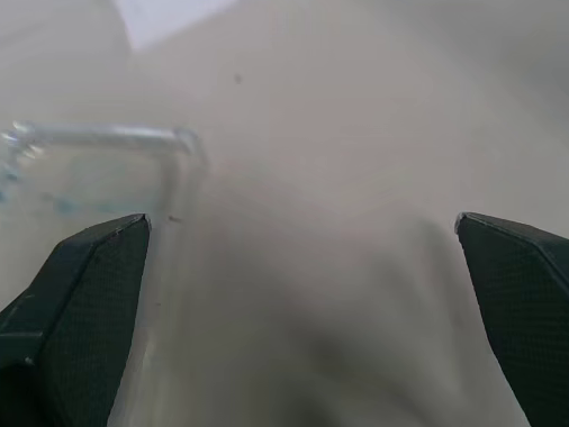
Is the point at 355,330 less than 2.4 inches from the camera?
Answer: Nope.
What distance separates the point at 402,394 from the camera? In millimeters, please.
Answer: About 99 millimeters.
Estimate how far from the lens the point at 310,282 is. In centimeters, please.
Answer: About 11.5 centimeters.
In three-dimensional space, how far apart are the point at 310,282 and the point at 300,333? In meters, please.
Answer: About 0.014 meters.
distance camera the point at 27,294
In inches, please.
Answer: About 2.4 inches.
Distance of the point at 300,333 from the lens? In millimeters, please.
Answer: About 107 millimeters.
